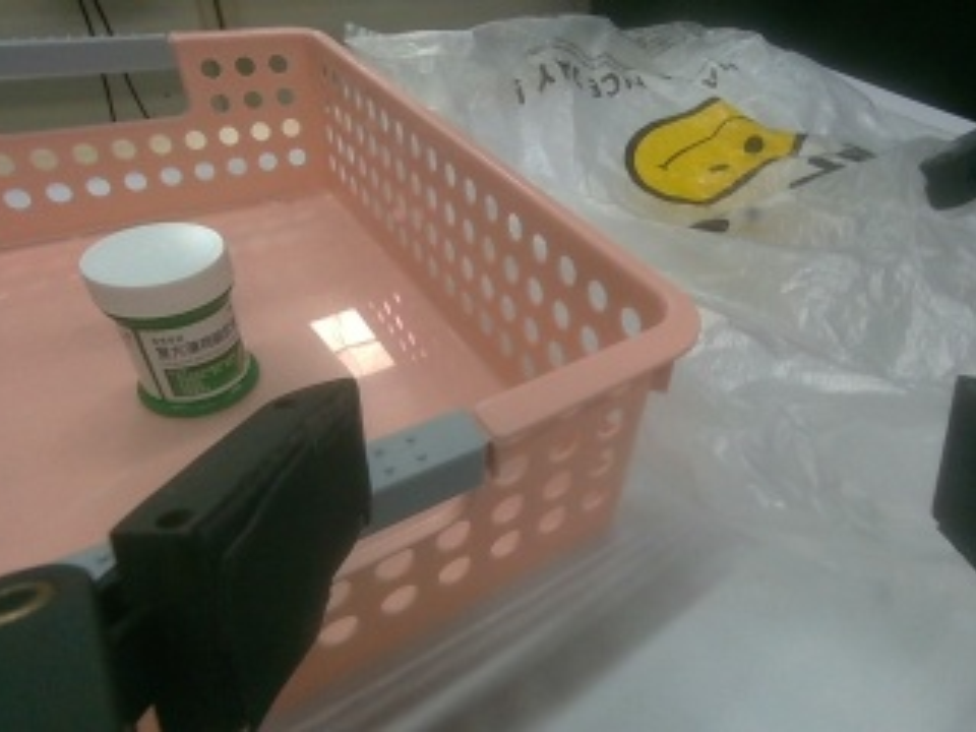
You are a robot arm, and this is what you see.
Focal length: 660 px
* **the small jar at pixel (x=157, y=266) max extent:** 64 millimeters.
* **the small jar at pixel (x=157, y=266) distance from viewpoint:** 202 millimeters.
* **sensor-to-pink perforated basket at pixel (x=425, y=282) distance:** 289 millimeters.
